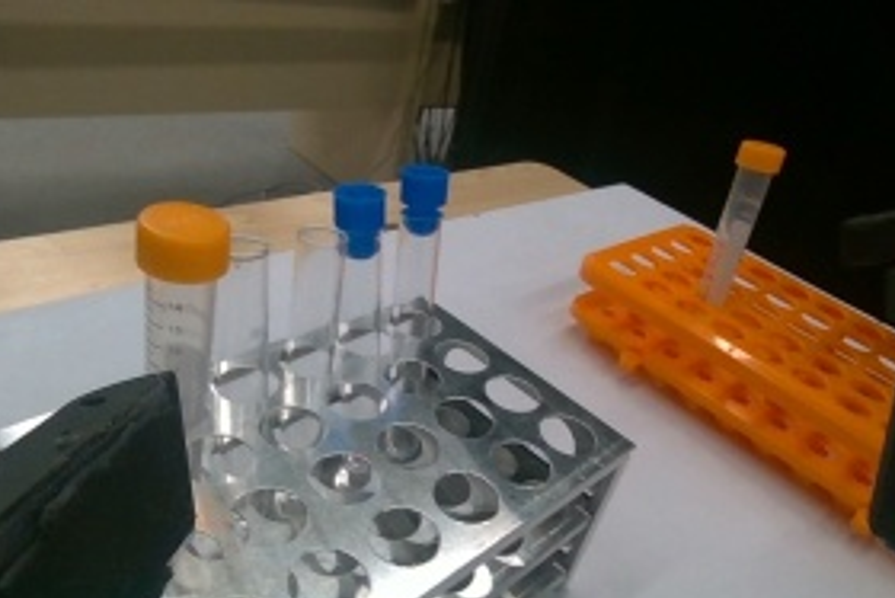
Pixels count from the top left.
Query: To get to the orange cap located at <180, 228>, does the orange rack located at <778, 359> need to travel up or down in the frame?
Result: Up
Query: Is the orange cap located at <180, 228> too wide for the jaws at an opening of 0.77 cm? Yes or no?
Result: Yes
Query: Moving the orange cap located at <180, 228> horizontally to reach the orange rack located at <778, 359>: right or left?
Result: Right
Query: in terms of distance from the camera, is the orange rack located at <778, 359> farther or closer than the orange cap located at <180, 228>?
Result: Farther
